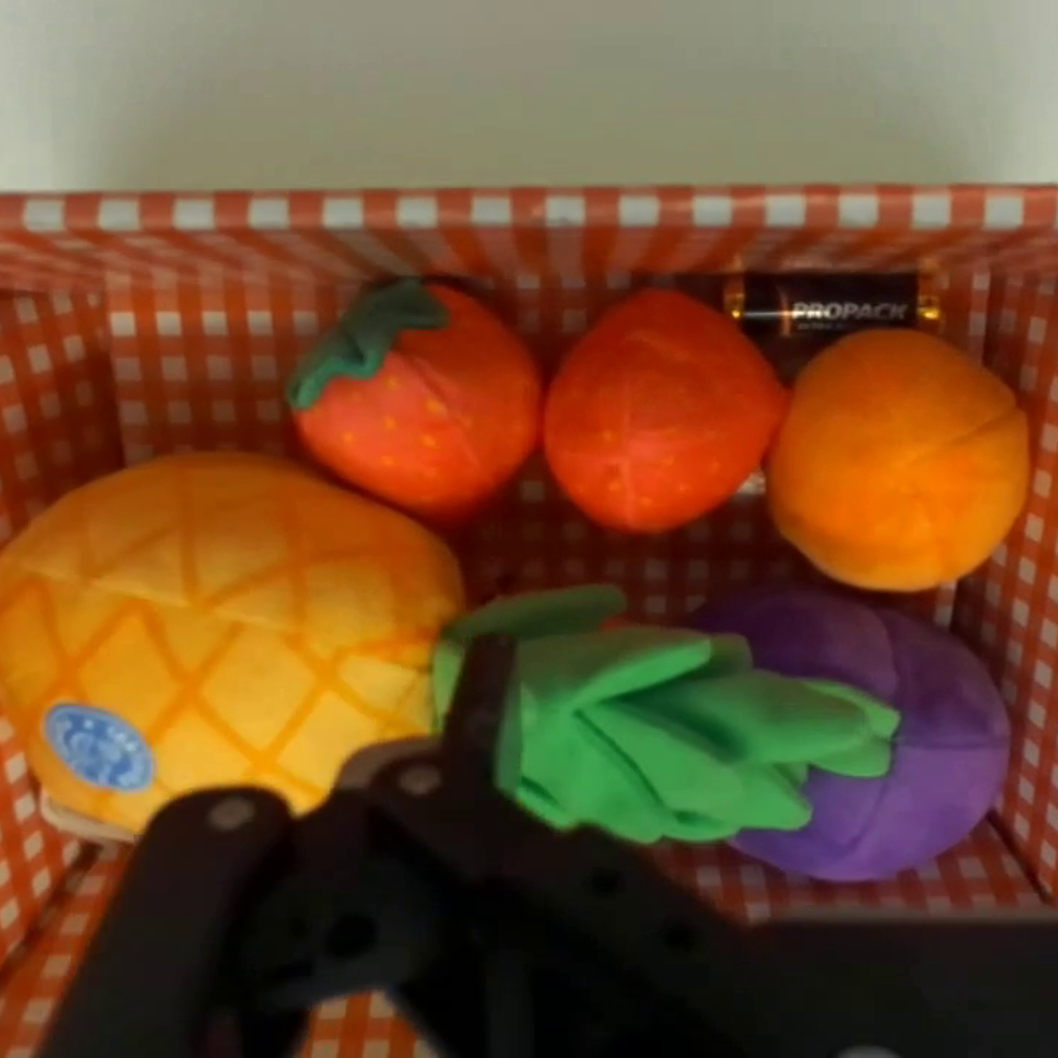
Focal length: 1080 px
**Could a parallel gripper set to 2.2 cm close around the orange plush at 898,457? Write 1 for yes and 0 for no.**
0

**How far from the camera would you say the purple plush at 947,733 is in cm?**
23.1 cm

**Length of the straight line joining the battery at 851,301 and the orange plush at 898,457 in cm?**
4.0 cm

